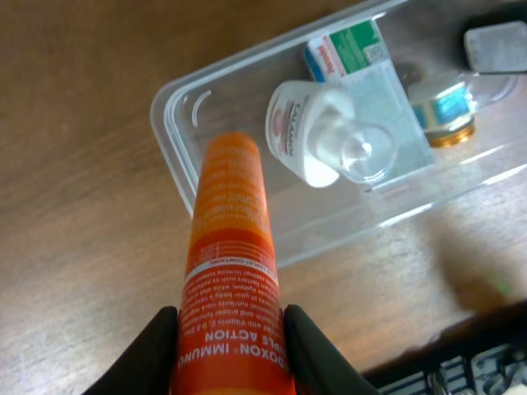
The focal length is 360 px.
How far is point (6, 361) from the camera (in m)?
0.347
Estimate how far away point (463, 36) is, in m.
0.293
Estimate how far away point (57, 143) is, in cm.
29.0
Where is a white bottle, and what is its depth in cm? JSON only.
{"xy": [327, 146], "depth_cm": 18.4}
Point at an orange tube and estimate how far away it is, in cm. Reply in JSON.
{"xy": [232, 360], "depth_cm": 7.0}
